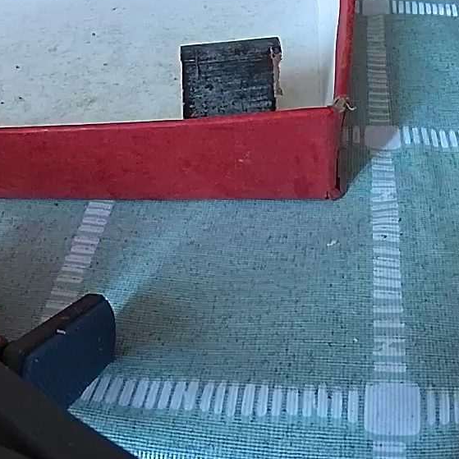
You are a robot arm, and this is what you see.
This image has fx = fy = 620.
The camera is 5.3 inches above the table.
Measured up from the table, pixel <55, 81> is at 0.0 inches.
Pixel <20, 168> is 0.6 inches above the table.
